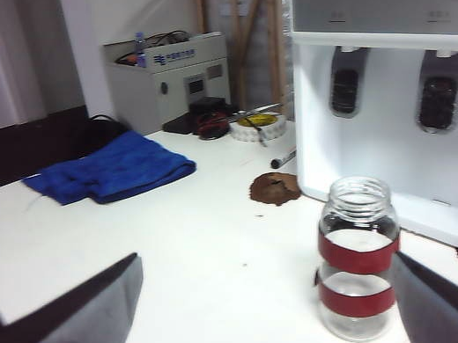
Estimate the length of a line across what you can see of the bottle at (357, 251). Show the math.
Physical size ≈ 13.5 cm
Edges: (353, 340), (361, 178)
Size in the image = √((361 − 353)² + (340 − 178)²) = 162 px
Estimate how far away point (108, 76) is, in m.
2.24
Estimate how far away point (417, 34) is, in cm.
37.1
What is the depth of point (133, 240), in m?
0.50
